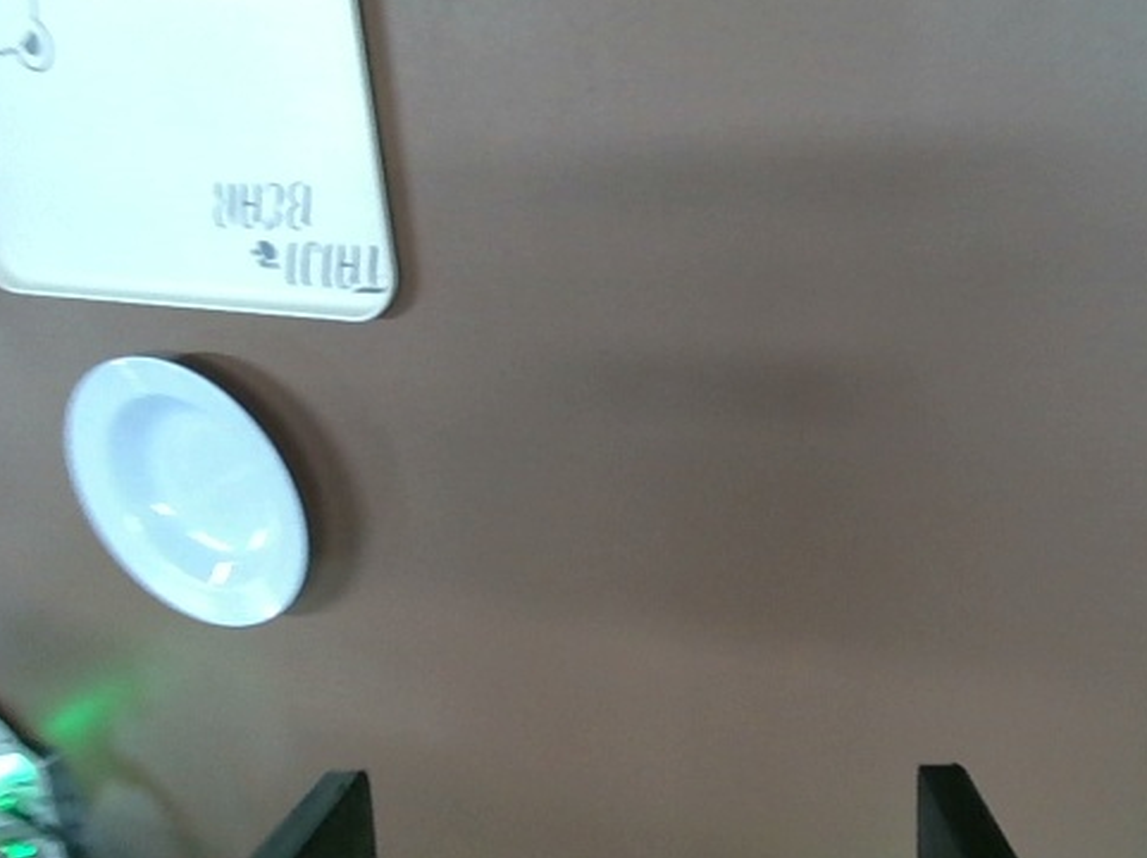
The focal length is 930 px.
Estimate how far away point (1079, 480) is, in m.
0.485
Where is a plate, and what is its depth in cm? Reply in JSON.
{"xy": [182, 482], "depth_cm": 71.7}
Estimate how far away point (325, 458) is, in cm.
66.6
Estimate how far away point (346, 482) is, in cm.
66.8
